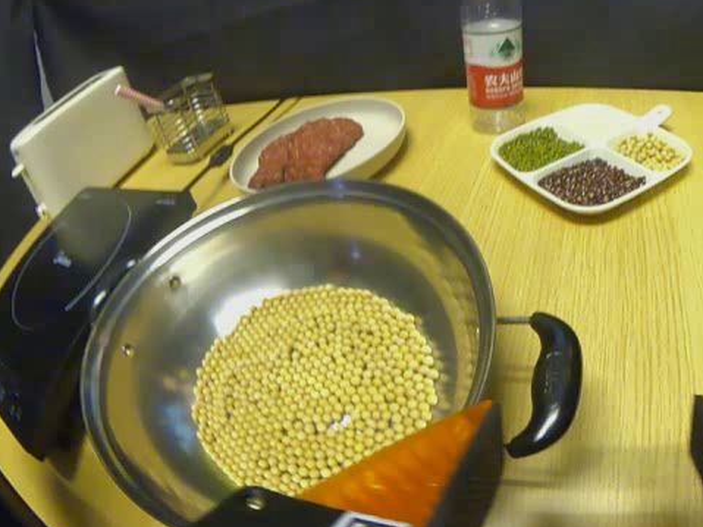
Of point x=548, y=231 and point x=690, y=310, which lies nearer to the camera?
Point x=690, y=310.
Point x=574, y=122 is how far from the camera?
About 0.401 metres.
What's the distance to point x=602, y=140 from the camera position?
About 0.365 metres.
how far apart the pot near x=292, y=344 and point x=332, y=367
About 0.037 metres.
